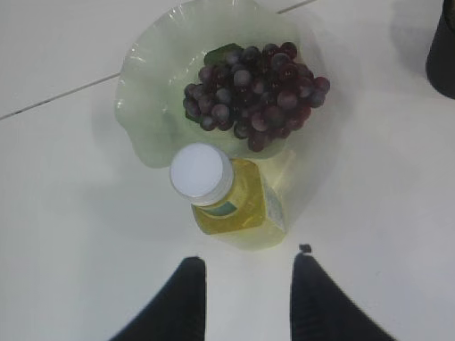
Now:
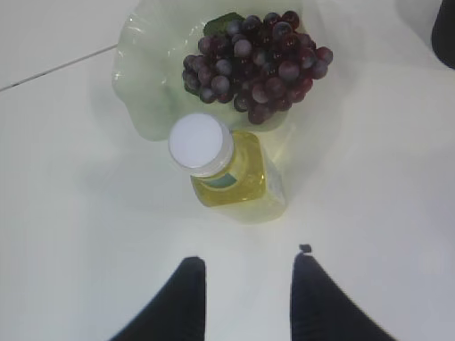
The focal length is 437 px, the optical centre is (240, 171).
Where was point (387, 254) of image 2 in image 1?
[387, 281]
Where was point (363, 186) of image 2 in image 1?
[362, 212]
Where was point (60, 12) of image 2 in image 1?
[64, 41]
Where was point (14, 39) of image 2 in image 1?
[19, 68]
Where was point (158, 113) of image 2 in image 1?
[159, 140]
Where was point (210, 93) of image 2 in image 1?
[210, 120]
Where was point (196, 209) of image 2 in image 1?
[196, 235]
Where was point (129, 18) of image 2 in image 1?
[132, 48]
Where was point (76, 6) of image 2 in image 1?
[80, 36]
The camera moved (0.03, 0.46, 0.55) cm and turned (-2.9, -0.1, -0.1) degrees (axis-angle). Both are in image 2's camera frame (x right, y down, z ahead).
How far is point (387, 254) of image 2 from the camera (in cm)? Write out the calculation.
In image 1: (387, 281)
Lens distortion: small
With the camera's turn undone = (387, 281) rotated by (2.9, 0.1, 0.1) degrees = (386, 258)
Disparity in y = 258 - 254 = 4 px, too small to triangulate
Depth by eye ≈ 42.8 cm
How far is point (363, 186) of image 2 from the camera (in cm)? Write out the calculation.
In image 1: (362, 212)
Lens distortion: small
With the camera's turn undone = (362, 212) rotated by (2.9, 0.1, 0.1) degrees = (362, 190)
Disparity in y = 190 - 186 = 4 px, too small to triangulate
Depth by eye ≈ 45.0 cm
